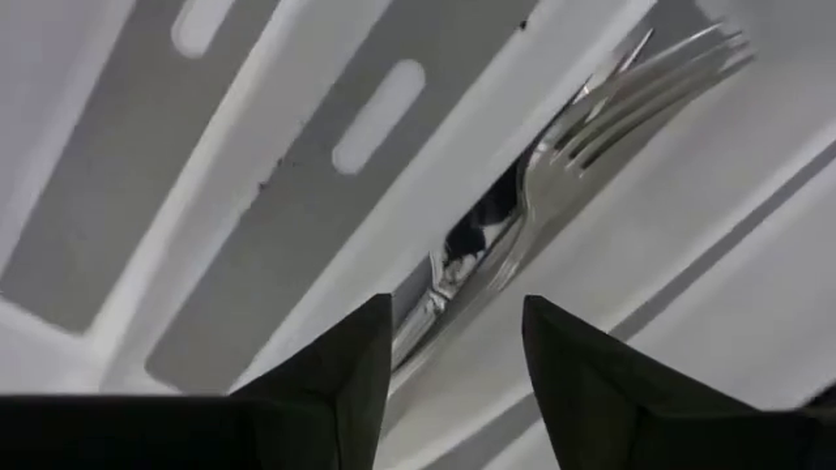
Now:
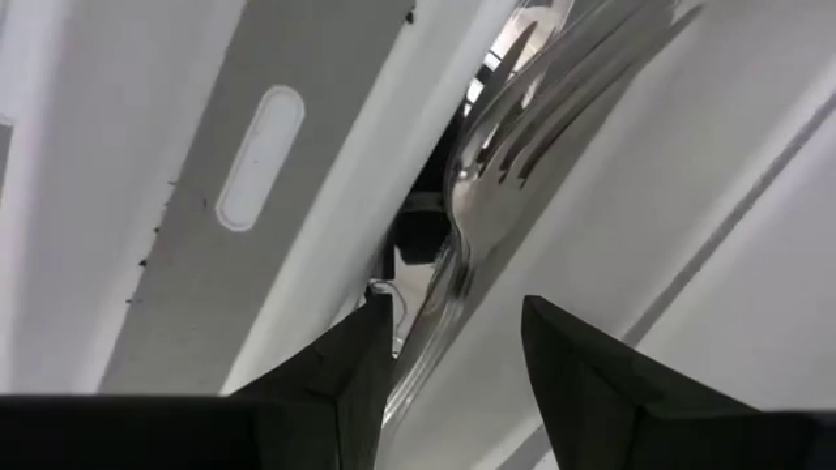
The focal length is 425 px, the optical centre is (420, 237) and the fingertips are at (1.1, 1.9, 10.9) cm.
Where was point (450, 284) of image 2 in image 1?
[508, 245]
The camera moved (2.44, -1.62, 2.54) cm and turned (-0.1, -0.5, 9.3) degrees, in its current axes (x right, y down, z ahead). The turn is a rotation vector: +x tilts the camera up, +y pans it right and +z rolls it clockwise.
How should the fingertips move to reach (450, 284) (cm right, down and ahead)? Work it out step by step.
In image 1: (508, 245)
Lens distortion: small
Corrected for the turn = (508, 245) rotated by (0.1, 0.5, -9.3) degrees = (512, 230)
Disparity in x = 512 - 450 = 62 px
Pixels from centre = 512 - 420 = 92 px
Depth = (focal length * move right - pixels from centre * move ahead) / disparity = (425 * 2.44 - 92 * 2.54) / 62 = (1037 - 233.68) / 62 = 803.32 / 62 = 13.0 cm
Right of the camera = (x - centre x) * depth / focal length = (450 - 420) * 13.0 / 425 = 0.9 cm
Down from the camera = (y - centre y) * depth / focal length = (284 - 237) * 13.0 / 425 = 1.4 cm
Offset = (right, down, depth) - fingertips = (0.9, 1.4, 13.0) - (1.1, 1.9, 10.9) = (-0.2, -0.5, 2.1) cm
If I closed now, would that point be between the fingertips? no
